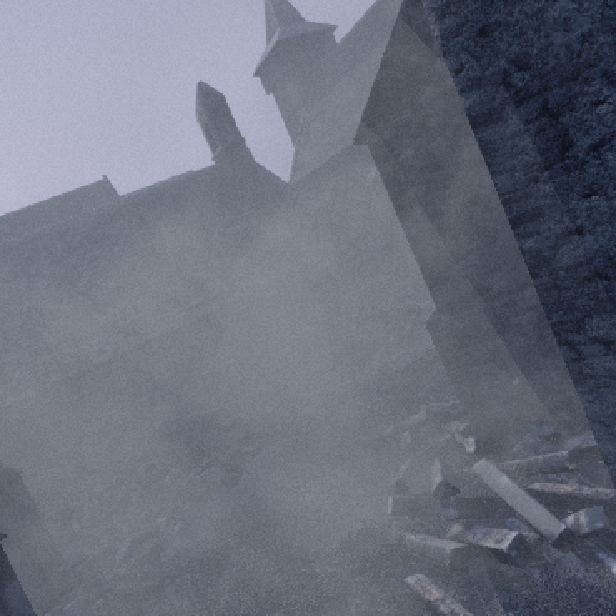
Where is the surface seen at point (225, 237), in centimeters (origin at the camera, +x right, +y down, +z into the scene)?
(-362, -300, 2252)

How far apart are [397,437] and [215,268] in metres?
14.0

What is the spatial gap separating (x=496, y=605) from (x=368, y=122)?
17.6 feet

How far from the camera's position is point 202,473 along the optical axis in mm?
11313

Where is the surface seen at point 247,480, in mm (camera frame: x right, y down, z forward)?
(-1241, 3387, 10338)

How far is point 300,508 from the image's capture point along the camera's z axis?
775 centimetres

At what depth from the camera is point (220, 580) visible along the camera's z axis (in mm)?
7263

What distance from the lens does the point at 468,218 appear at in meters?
6.68

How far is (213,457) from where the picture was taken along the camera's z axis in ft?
39.5

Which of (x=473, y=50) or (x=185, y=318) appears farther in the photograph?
(x=185, y=318)

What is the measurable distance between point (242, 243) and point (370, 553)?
17211 millimetres

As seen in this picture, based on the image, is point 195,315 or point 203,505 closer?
point 203,505

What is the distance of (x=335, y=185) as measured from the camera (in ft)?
96.1

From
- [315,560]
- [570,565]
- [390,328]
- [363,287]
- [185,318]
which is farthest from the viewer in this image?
[363,287]

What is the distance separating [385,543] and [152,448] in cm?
913

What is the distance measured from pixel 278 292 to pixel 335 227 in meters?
4.10

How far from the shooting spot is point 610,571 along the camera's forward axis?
469 cm

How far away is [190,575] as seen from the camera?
772 cm

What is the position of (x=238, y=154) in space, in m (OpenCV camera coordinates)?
(-3.57, -7.64, 26.38)

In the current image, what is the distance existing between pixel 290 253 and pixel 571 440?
15.7 metres

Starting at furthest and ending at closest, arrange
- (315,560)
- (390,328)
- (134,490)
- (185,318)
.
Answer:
(185,318) → (390,328) → (134,490) → (315,560)

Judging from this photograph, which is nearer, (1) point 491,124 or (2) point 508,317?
(1) point 491,124

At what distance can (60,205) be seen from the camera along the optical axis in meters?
34.5
